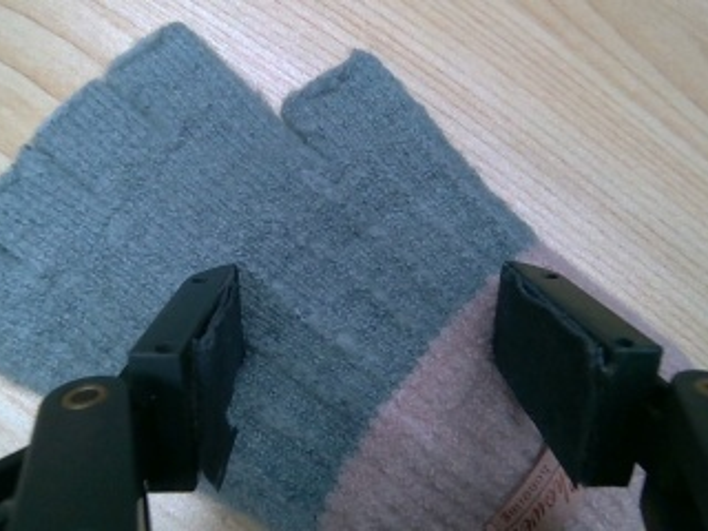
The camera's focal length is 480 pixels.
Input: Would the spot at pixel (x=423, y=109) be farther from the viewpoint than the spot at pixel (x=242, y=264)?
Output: yep
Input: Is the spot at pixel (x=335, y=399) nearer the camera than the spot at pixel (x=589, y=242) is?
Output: yep
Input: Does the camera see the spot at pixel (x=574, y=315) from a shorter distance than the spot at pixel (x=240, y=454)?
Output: yep
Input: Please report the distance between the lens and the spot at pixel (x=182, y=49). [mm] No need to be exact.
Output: approx. 123 mm
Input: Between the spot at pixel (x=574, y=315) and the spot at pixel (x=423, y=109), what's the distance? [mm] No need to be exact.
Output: approx. 73 mm
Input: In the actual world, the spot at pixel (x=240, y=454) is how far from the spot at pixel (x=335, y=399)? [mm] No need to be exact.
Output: approx. 31 mm
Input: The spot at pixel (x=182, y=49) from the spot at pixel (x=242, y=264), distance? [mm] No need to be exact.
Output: approx. 65 mm
